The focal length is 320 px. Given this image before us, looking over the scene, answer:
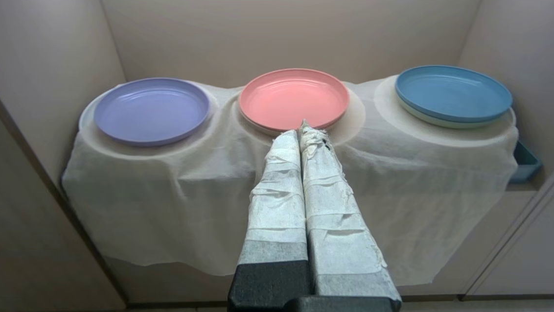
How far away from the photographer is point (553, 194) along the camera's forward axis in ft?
1.786

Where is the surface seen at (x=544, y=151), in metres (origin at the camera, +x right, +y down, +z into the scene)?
(0.448, -0.008, 0.530)

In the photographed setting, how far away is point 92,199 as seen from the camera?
515 millimetres

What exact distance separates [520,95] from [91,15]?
0.822 metres

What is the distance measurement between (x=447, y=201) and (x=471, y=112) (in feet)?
0.543

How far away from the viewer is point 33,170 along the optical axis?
45.0cm

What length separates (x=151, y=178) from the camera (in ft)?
1.627

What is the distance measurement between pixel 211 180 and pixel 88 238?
280 millimetres

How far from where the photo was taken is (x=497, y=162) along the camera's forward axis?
522 mm

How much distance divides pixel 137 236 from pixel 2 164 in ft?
0.757

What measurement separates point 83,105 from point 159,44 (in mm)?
228

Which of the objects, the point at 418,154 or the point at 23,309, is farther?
the point at 23,309

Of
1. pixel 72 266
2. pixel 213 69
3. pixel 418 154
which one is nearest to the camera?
pixel 418 154

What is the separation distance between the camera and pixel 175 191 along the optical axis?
501mm

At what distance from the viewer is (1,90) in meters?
0.398

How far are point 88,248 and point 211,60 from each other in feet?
1.540

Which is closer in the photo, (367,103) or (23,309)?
(367,103)

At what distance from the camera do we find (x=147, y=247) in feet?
1.925

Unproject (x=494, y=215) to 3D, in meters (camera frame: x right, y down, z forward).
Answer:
(0.410, 0.111, 0.595)

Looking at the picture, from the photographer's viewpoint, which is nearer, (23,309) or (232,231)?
(232,231)

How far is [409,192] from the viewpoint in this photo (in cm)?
53.2

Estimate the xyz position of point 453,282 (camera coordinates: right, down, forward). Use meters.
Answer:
(0.427, 0.306, 0.764)

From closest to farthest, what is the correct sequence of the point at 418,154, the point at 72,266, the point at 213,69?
1. the point at 418,154
2. the point at 72,266
3. the point at 213,69
